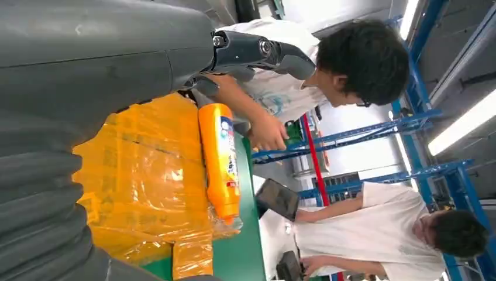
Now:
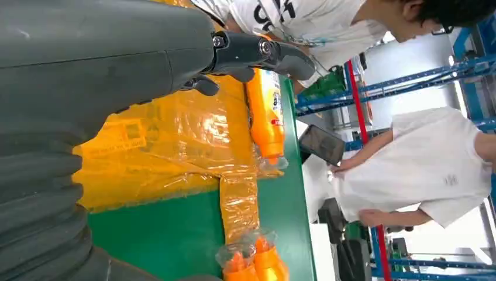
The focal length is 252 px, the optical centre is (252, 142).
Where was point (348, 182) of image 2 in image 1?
[305, 233]
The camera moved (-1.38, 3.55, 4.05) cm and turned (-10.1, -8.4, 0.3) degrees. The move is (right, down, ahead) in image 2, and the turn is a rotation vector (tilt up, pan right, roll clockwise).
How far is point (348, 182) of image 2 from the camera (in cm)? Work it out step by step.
Match in image 1: (305, 233)
Lens distortion: small
With the camera's turn undone = (305, 233) rotated by (10.1, 8.4, -0.3) degrees = (342, 188)
Parallax in x = 342 - 348 = -6 px, too small to triangulate
Depth ~ 115.0 cm
